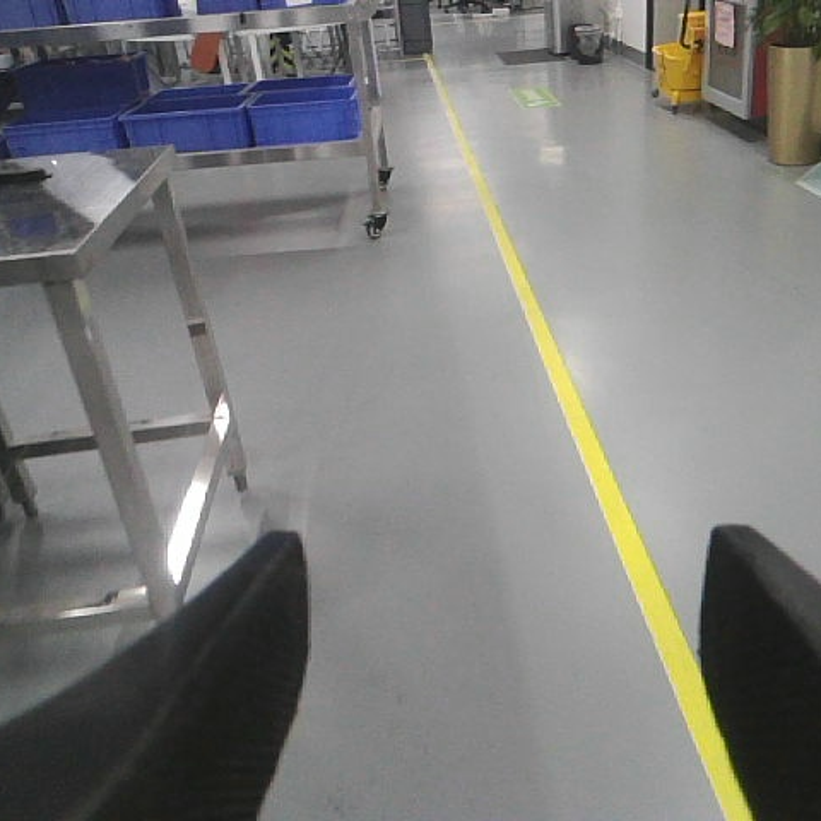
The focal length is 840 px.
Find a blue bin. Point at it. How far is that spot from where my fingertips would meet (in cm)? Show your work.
Where the fingertips would meet: at (513, 584), depth ~ 12.0 cm
Blue bin: at (194, 124), depth ~ 325.3 cm
Ahead = object depth - fingertip depth = 325.3 - 12.0 = 313.3 cm
Right of the fingertips ~ -121.5 cm
Down from the fingertips ~ -98.6 cm
Distance = sqrt(ahead**2 + right**2 + down**2) = sqrt(313.3**2 + (-121.5)**2 + (-98.6)**2) = 350.2 cm
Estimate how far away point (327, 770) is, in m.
1.274
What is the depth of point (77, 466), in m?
2.070
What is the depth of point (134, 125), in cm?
325.1
